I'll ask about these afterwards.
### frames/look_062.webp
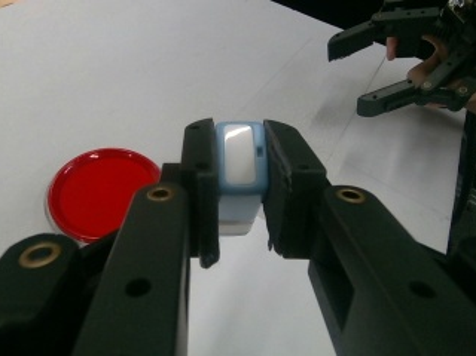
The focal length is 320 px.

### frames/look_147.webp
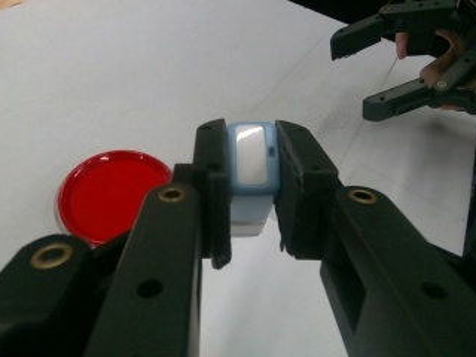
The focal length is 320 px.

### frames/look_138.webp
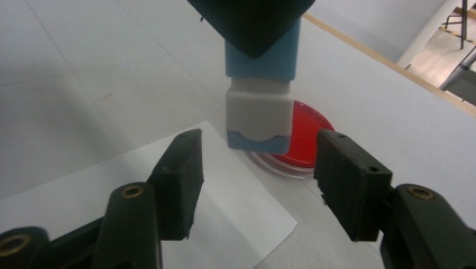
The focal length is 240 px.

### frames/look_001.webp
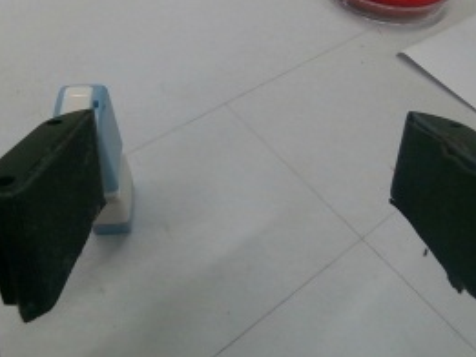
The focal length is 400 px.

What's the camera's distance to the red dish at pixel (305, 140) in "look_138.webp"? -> About 7.6 inches from the camera.
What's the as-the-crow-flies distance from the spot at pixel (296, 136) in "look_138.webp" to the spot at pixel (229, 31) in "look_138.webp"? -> ~5.6 inches
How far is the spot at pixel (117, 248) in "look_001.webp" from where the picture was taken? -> It's 6.0 inches away.
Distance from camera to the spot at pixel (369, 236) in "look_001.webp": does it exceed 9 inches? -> No
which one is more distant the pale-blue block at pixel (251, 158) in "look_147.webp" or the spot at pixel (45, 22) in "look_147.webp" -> The more distant is the spot at pixel (45, 22) in "look_147.webp".
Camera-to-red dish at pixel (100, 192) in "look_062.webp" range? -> About 8.3 inches.
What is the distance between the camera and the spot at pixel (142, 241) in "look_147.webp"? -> Roughly 2.5 inches.
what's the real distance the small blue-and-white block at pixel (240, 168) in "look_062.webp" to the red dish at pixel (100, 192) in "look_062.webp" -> That's roughly 5.6 inches.
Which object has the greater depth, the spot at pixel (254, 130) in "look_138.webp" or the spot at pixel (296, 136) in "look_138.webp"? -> The spot at pixel (296, 136) in "look_138.webp", I'd say.
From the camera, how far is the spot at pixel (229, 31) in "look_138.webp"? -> Maybe 2.5 inches.
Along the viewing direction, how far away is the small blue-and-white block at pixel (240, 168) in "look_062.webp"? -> It's 4.1 inches away.
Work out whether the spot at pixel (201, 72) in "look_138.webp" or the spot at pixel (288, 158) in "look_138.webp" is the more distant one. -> The spot at pixel (201, 72) in "look_138.webp" is the farther one.
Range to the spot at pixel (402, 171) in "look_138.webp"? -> Somewhere near 8.4 inches.
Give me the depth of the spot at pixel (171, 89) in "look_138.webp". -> Its depth is about 8.5 inches.
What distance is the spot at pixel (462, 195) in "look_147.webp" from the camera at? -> Depth: 11.1 inches.
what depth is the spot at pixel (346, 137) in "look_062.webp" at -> Approximately 12.4 inches.
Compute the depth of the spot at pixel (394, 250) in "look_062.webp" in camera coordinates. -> 2.5 inches, roughly.
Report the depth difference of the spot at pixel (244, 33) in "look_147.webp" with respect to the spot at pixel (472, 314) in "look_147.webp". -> Approximately 13.4 inches.
